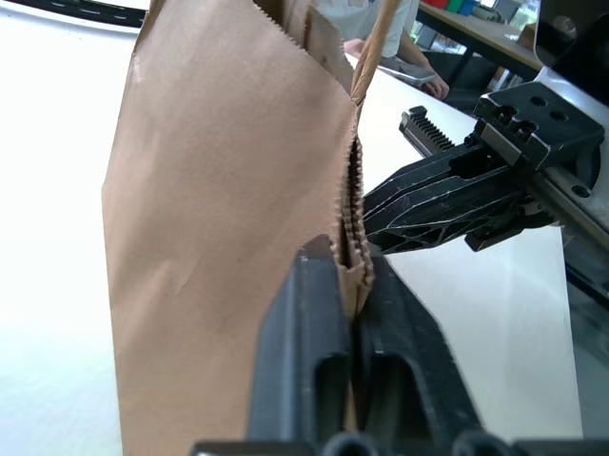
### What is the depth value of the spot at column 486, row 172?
about 147 millimeters

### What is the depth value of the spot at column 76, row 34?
about 370 millimeters

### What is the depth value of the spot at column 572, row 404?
about 229 millimeters

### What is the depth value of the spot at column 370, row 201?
about 137 millimeters

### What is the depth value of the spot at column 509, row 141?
about 133 millimeters

